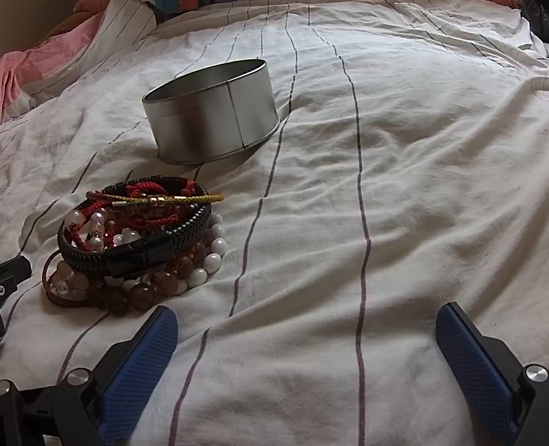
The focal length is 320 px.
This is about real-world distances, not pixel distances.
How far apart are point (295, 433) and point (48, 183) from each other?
0.757 feet

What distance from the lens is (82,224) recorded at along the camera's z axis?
135 millimetres

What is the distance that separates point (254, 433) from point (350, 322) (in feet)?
0.162

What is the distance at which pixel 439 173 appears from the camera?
161 mm

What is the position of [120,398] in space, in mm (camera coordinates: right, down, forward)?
(-43, 47, 71)

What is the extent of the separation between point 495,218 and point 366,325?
0.083 metres

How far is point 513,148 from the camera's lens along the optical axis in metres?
0.165

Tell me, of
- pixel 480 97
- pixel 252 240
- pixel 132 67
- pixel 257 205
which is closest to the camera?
pixel 252 240

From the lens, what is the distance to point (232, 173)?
201mm

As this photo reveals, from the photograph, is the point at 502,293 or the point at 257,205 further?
the point at 257,205

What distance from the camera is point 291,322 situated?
10.7 centimetres

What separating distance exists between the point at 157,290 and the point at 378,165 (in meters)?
0.141

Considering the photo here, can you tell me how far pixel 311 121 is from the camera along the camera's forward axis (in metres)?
0.232

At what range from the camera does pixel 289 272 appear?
127 millimetres

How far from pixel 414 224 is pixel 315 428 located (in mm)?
99

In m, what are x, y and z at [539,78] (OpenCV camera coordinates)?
(0.335, -0.190, 0.273)

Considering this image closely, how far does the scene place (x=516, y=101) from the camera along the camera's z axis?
0.219 m

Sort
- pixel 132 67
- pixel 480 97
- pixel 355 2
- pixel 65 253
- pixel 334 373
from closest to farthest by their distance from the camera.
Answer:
pixel 334 373 → pixel 65 253 → pixel 480 97 → pixel 132 67 → pixel 355 2

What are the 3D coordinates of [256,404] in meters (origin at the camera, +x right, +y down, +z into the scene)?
(-0.006, 0.054, 0.084)

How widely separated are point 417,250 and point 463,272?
2.3cm

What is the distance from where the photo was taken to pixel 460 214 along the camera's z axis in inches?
5.37

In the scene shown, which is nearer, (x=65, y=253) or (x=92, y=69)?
(x=65, y=253)

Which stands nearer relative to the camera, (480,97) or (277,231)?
(277,231)
